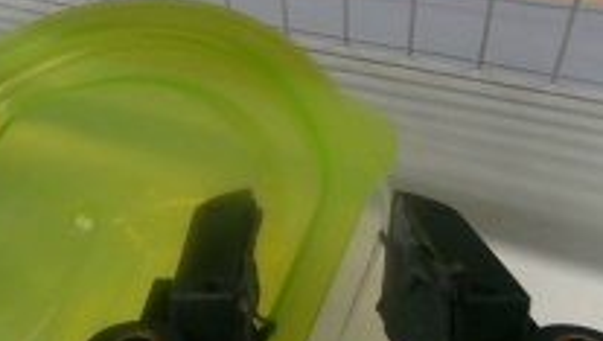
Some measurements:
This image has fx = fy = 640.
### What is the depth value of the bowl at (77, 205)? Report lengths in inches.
4.7 in

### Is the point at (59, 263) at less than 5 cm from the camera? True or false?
false

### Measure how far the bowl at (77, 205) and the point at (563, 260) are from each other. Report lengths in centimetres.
13.1 cm

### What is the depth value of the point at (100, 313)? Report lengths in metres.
0.101 m

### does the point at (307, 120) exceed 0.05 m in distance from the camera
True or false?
true

